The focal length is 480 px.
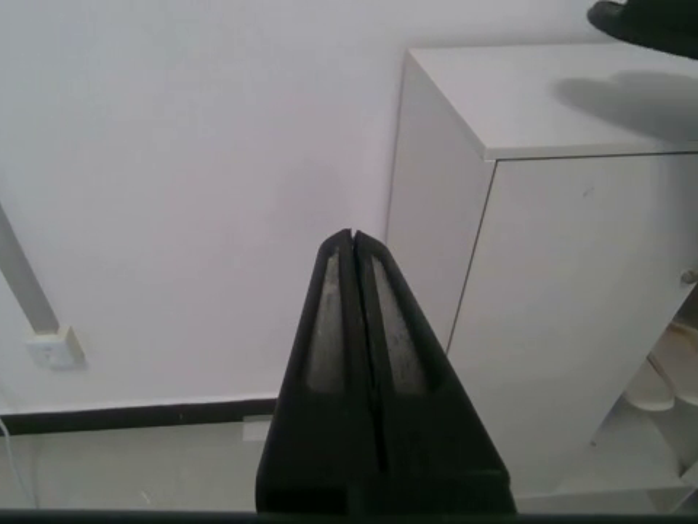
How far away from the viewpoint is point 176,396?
91.0 cm

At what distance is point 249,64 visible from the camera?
0.54 metres

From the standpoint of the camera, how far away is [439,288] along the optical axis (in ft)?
1.56

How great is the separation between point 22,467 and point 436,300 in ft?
2.96

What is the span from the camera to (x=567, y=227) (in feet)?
1.30

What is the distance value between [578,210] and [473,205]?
0.267ft

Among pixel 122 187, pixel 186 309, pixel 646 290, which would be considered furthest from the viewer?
pixel 186 309

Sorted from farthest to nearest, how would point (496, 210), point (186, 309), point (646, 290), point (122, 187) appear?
point (186, 309), point (122, 187), point (646, 290), point (496, 210)

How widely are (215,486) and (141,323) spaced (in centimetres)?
35.3

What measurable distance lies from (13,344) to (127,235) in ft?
1.09

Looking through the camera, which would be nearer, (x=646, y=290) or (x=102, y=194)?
(x=646, y=290)

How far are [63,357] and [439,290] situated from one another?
2.163 ft

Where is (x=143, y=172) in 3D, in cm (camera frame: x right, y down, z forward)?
(-26.8, -11.6, 60.4)

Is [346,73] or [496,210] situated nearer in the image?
[496,210]

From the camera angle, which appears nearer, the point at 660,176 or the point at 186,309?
the point at 660,176

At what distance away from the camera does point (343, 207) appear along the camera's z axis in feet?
2.23

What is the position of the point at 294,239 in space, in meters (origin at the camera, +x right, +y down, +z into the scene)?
(-0.082, -0.033, 0.705)

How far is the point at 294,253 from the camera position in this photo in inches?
28.49

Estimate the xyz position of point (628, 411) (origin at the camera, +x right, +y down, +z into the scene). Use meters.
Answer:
(0.506, 0.271, 0.895)

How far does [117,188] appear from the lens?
61.3 cm

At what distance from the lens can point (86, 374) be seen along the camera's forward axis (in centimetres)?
84.0

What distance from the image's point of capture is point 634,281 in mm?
455

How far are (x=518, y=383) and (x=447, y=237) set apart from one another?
20.3 centimetres
